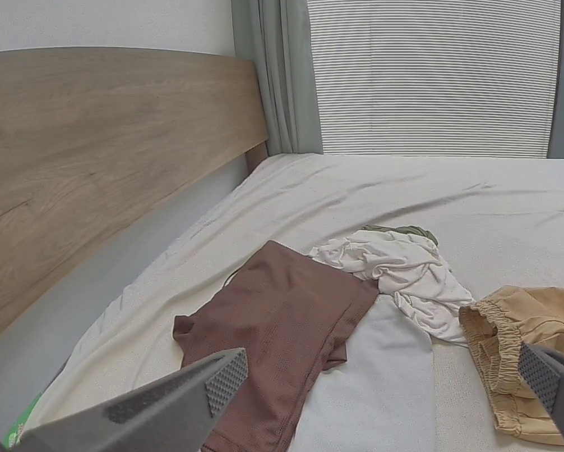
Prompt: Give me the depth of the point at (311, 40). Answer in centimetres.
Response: Looks like 118.0 centimetres.

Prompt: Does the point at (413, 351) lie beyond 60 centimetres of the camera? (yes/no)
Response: no

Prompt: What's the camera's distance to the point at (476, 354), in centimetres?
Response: Maybe 32.4 centimetres.

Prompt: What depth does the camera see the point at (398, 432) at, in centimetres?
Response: Somewhere near 26.5 centimetres.

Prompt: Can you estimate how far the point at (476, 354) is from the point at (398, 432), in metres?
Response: Looks like 0.162 metres.

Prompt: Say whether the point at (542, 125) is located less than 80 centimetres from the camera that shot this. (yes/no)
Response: no

